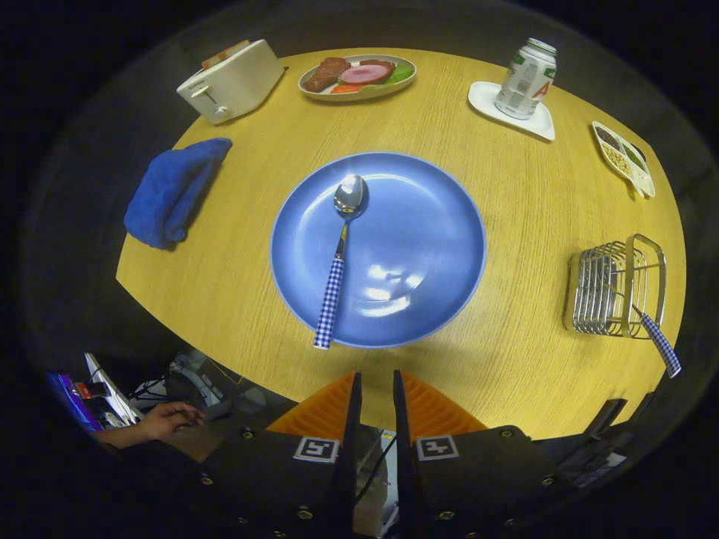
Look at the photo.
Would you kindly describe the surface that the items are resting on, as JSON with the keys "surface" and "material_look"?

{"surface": "table", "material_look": "light wood grain"}

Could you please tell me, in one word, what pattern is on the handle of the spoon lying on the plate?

Checkered

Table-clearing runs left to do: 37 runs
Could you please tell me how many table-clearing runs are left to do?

There are 37 runs left to do.

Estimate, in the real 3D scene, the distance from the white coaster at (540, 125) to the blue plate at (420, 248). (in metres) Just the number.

0.313

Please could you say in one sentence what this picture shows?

A robot gripper faces a table holding a blue plate with a spoon on it, surrounded by a toaster, a dish of food, a can, a blue cloth, a small divided dish and a wire rack.

